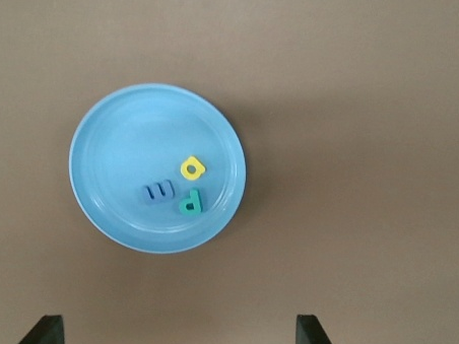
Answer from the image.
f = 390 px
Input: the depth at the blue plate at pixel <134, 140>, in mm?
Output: 448 millimetres from the camera.
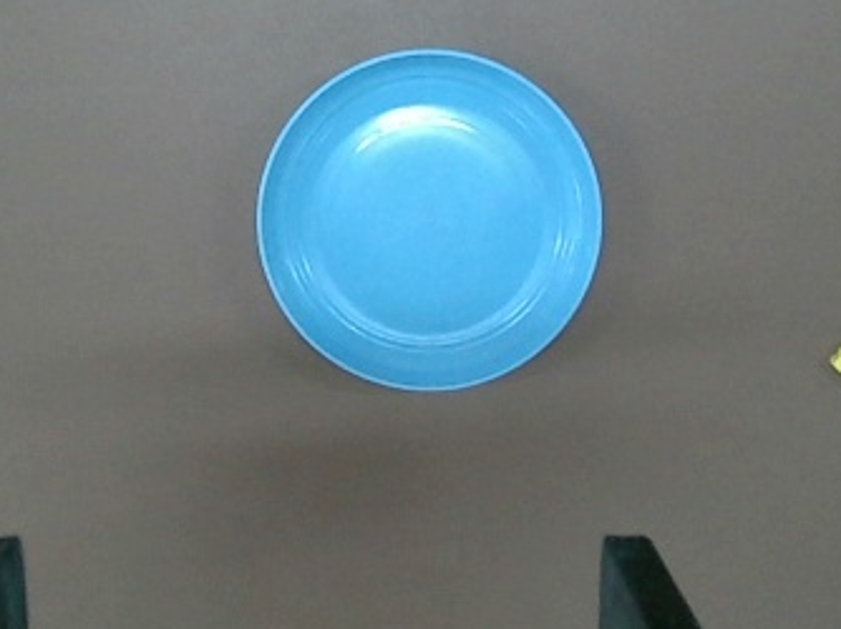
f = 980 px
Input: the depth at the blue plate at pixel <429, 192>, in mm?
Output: 577 millimetres from the camera.
